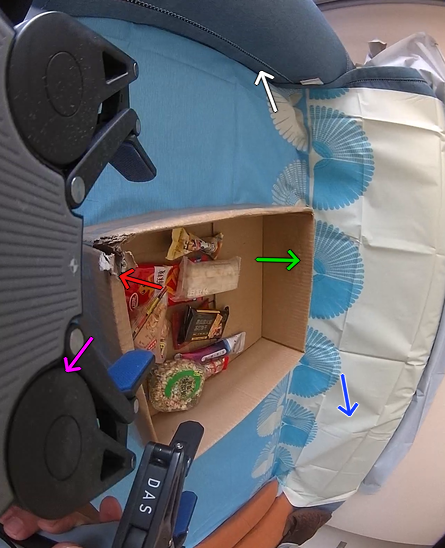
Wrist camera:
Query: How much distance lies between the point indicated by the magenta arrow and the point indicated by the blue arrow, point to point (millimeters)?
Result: 924mm
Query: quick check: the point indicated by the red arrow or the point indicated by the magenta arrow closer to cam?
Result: the point indicated by the magenta arrow
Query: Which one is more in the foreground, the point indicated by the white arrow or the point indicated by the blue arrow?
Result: the point indicated by the white arrow
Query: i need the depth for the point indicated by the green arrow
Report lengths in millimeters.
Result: 441mm
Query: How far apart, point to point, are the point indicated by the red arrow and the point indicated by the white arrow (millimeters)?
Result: 538mm
